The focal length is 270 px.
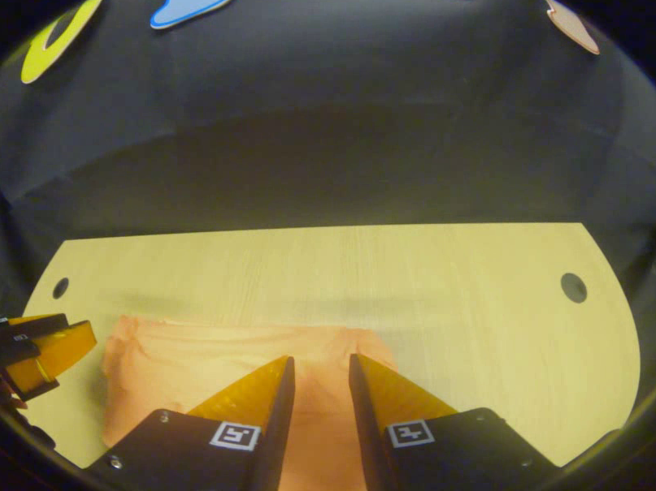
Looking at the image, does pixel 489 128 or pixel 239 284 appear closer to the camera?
pixel 489 128

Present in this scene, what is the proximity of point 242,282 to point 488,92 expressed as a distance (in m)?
0.475

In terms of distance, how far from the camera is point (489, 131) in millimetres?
272

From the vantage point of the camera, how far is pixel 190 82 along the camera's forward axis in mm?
227

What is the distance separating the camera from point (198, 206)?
38.7cm

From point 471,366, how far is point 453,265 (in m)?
0.192

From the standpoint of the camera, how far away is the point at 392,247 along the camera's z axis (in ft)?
1.426

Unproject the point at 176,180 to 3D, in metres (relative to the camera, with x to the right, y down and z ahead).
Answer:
(-0.233, -0.115, 0.343)

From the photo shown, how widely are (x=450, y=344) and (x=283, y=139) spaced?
0.367m

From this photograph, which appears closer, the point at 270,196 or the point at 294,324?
the point at 294,324

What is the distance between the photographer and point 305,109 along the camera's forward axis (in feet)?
0.882

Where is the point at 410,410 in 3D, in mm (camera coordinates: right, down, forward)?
(34, 75, 81)

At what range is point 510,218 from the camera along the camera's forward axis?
1.312 feet

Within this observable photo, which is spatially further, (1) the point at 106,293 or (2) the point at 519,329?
(1) the point at 106,293

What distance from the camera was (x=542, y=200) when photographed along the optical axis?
0.349 m

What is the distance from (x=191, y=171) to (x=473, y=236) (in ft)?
1.639

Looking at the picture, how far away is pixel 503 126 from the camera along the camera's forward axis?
10.27 inches

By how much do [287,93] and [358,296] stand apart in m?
0.317

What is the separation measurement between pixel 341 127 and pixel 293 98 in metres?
0.071

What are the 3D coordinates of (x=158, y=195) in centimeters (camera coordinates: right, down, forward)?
(-28.4, -9.6, 36.5)

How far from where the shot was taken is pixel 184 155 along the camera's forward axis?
0.309 metres
